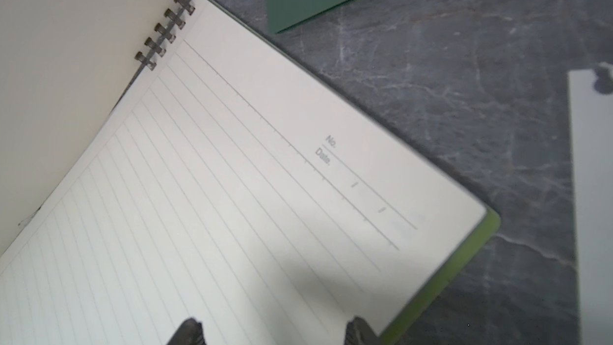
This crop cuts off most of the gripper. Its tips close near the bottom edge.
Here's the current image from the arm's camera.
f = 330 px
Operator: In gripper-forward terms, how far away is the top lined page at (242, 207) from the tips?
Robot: 5.0 cm.
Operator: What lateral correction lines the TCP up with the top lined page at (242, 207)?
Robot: 1.4 cm to the left.
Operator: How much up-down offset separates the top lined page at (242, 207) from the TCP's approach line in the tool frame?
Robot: 0.5 cm up.
